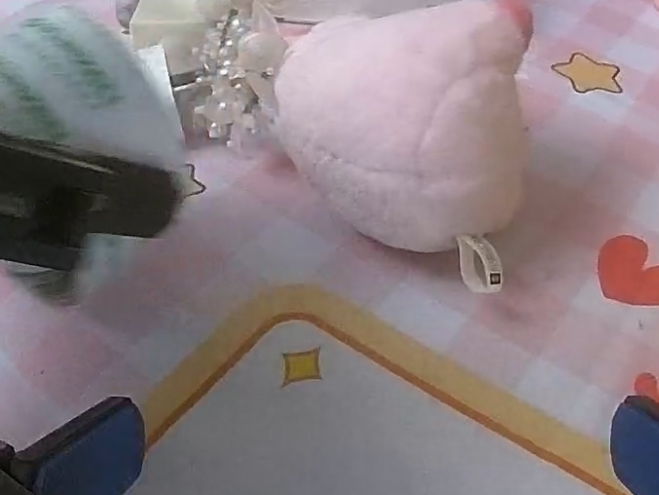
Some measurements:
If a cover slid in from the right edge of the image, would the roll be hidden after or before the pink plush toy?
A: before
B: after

B: after

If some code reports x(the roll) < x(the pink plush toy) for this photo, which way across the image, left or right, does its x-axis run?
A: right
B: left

A: right

